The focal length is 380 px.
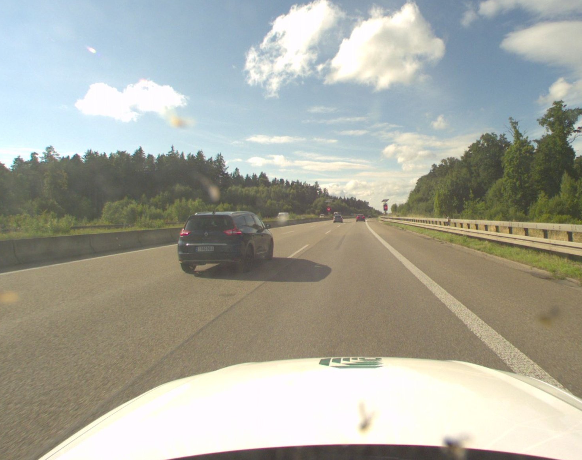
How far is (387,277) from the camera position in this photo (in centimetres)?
893

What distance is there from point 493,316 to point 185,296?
5.49 m

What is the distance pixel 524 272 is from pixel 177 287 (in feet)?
27.3

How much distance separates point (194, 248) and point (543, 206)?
6904 cm

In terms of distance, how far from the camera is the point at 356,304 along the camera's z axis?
6439mm

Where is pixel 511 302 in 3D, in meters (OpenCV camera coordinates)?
(3.71, 1.22, 6.02)

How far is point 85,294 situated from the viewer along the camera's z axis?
814 cm

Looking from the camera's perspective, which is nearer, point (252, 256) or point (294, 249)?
point (252, 256)

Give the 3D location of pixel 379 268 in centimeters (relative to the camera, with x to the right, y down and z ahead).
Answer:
(251, 106, 1041)

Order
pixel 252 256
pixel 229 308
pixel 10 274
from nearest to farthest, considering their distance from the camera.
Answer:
pixel 229 308, pixel 252 256, pixel 10 274

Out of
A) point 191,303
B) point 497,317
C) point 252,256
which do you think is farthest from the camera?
point 252,256

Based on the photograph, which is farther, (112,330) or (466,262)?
(466,262)

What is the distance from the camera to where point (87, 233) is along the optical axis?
57.1 feet

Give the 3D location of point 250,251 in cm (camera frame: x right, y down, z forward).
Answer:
(-100, 56, 1064)

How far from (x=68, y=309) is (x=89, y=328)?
156 cm

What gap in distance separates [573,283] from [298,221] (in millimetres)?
62480

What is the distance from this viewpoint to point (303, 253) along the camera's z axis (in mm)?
15437

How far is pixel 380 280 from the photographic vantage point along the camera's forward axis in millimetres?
8730

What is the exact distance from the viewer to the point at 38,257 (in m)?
14.5

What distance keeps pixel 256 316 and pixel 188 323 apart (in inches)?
38.3

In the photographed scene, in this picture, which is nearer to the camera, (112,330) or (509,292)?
(112,330)

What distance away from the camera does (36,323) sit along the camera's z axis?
621 cm

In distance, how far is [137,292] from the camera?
8.42 metres
